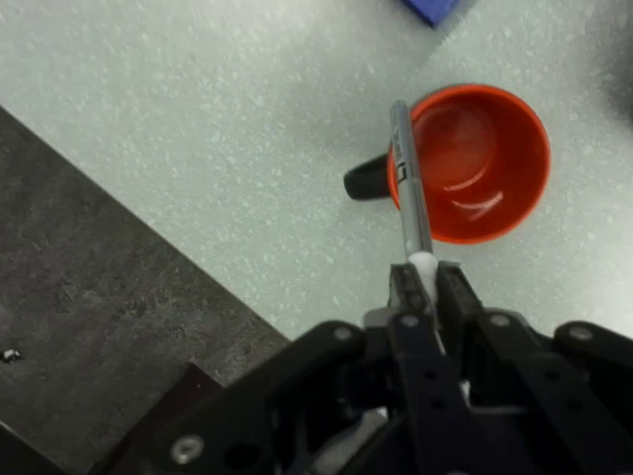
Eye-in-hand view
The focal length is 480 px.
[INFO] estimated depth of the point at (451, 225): 30 centimeters
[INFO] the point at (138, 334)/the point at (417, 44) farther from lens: the point at (138, 334)
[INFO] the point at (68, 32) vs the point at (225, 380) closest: the point at (68, 32)
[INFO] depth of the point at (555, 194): 35 centimeters
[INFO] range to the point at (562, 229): 35 centimeters
